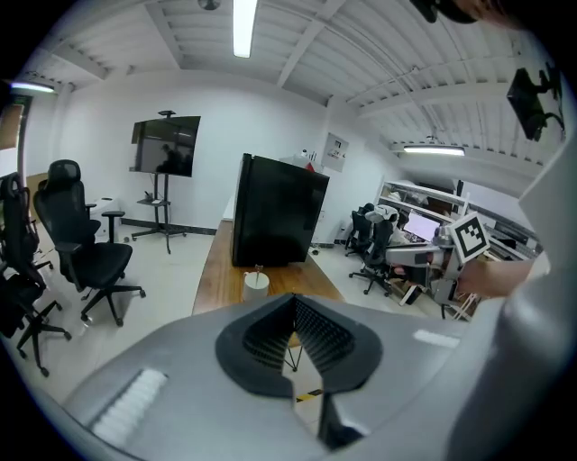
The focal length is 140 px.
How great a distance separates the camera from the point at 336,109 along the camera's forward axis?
183.8 centimetres

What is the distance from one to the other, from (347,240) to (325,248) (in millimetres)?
659

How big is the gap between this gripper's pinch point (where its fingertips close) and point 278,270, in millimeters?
566

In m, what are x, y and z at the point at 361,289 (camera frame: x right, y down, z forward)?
(1.033, 0.870, 1.734)

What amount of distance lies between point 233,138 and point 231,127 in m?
0.175

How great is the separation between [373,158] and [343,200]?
1.249 metres

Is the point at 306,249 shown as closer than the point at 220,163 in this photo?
Yes

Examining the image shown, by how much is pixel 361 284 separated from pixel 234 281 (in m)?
1.943

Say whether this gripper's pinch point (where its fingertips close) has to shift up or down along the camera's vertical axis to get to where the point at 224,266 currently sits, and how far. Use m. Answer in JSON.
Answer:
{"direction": "down", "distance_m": 0.118}

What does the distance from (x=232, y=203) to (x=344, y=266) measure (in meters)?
2.052

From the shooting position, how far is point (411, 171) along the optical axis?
2.919 m

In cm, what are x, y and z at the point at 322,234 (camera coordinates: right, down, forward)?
(64.2, 10.6, 267.0)

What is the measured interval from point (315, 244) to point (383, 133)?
300.3 centimetres

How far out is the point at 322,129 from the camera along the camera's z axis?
2030mm

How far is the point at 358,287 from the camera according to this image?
175.6cm

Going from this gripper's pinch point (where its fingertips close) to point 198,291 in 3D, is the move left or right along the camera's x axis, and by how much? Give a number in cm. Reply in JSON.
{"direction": "left", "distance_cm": 33.3}

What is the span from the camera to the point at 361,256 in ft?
8.973

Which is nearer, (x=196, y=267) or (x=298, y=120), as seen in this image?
(x=196, y=267)

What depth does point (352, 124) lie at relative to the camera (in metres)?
2.029

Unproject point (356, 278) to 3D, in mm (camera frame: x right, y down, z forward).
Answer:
(1051, 786, 1962)

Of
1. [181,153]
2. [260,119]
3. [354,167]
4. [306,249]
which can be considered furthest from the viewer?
[354,167]

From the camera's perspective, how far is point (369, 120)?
2.101 m

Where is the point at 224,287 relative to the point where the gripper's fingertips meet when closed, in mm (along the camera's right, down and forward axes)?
(-258, 168, 352)

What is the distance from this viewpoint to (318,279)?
654 millimetres

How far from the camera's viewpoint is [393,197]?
268.9 centimetres

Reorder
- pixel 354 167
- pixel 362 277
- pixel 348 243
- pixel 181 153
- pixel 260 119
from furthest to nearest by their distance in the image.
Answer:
pixel 348 243
pixel 354 167
pixel 362 277
pixel 260 119
pixel 181 153

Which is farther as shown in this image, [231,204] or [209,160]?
[209,160]
